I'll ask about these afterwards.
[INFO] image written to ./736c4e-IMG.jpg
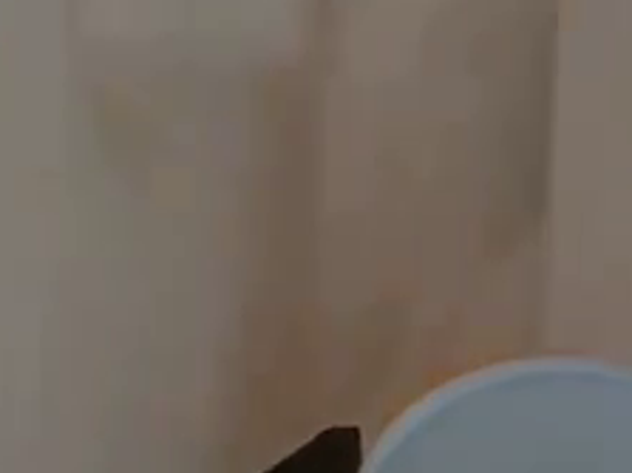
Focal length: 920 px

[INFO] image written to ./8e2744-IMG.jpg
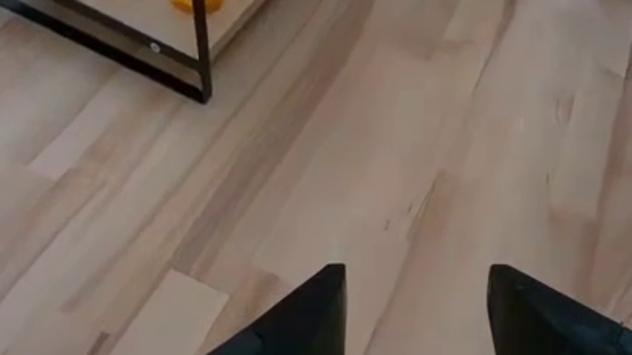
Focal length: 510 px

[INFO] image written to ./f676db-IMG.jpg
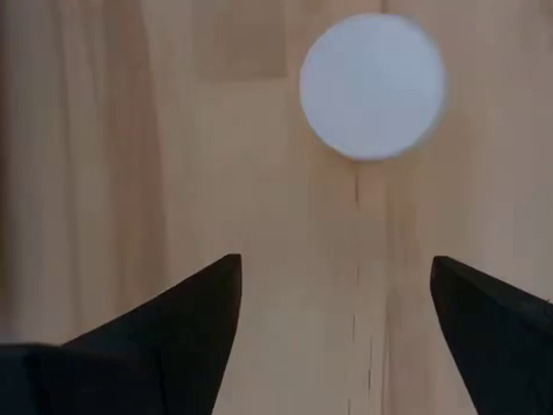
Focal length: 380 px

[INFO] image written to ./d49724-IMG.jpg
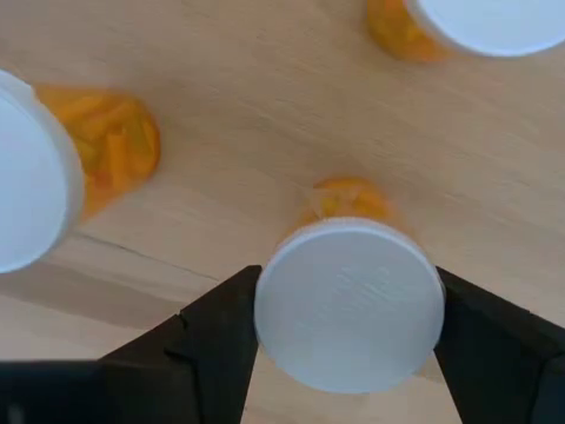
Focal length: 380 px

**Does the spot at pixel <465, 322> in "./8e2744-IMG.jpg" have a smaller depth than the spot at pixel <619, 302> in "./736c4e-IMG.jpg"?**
No.

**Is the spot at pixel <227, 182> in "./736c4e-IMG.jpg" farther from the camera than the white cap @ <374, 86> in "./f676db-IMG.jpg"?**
Yes.

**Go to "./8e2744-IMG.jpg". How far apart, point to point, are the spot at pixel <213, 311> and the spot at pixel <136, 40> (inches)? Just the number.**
7.8

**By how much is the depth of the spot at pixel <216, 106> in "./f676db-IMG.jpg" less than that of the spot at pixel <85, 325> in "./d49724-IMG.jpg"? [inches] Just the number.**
1.6

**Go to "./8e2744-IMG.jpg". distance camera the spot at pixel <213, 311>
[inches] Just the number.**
12.6

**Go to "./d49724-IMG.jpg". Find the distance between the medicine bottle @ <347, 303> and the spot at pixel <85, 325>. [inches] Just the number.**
7.8

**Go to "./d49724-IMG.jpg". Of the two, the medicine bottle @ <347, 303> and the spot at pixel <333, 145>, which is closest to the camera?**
medicine bottle @ <347, 303>

